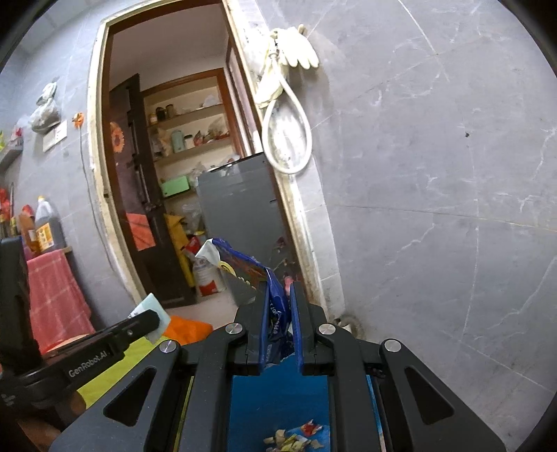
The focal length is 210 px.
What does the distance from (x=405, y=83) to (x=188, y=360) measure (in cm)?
49.6

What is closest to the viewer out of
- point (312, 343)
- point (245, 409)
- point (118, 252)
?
point (312, 343)

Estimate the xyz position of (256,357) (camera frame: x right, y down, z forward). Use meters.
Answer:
(-0.008, 0.046, 0.069)

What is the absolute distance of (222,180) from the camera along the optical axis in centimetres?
107.6

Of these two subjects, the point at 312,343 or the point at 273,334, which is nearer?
the point at 312,343

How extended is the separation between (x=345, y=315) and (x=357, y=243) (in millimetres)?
414

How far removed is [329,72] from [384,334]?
2.890 ft

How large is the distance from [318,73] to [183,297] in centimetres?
164.6

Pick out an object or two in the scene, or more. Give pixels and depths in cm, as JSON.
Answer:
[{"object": "basin", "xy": [279, 400], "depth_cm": 34.1}]

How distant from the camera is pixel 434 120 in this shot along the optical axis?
0.27m

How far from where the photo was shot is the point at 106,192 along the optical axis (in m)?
0.62

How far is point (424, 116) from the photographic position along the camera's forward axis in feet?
0.94

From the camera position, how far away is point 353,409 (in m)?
0.04

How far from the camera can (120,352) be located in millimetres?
92

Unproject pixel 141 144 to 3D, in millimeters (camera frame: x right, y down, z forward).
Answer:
(-1050, -680, 1322)

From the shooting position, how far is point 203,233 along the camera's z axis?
168.6cm

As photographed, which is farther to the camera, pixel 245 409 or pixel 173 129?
pixel 173 129

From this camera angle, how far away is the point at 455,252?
313 mm
